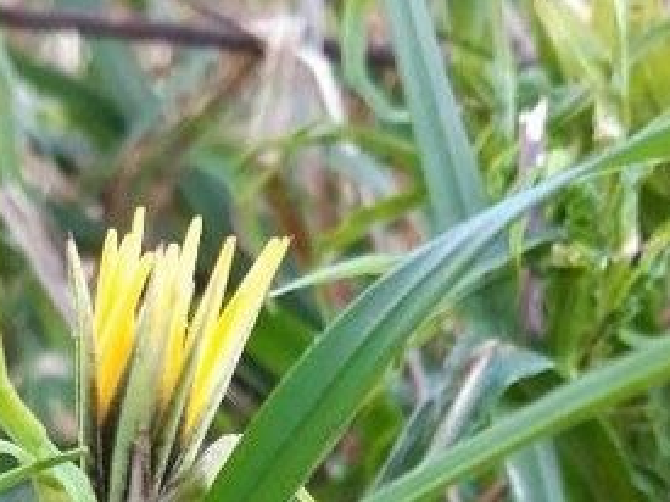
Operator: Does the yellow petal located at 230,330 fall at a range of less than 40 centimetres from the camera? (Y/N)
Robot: Y.
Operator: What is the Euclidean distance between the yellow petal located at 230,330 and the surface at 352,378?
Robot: About 1.2 centimetres.
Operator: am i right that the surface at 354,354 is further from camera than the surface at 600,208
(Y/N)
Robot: N.
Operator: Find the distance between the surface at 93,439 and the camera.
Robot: About 27.7 centimetres.
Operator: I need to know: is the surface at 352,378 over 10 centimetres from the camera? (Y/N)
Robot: Y.
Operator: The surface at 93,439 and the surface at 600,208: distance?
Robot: About 11.0 centimetres.
